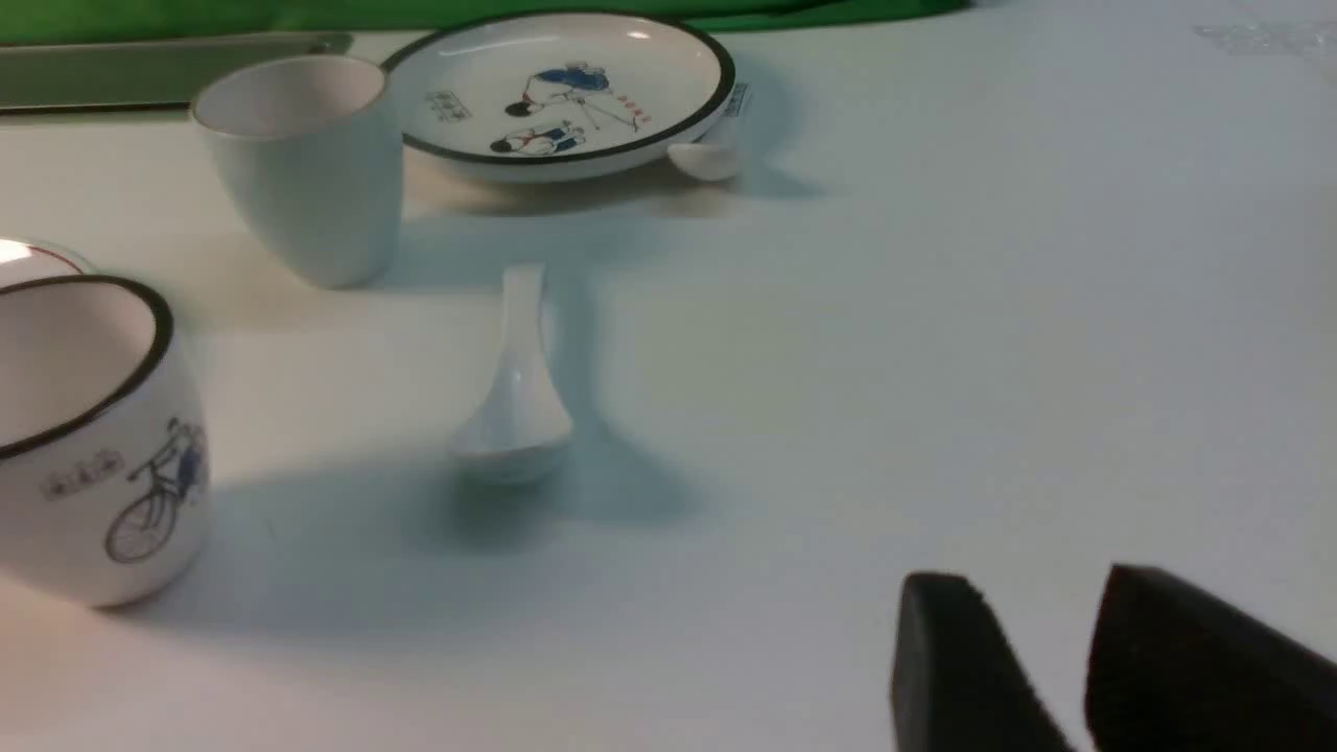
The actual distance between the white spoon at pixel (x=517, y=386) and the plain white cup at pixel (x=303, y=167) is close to 0.11 metres.
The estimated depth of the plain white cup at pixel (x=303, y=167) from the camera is 0.34 metres.
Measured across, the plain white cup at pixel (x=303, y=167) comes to 0.06 metres.
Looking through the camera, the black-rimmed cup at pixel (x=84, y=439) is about 0.22 metres away.
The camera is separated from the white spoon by 0.34 metres.
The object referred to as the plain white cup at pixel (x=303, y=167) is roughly 0.09 metres long.
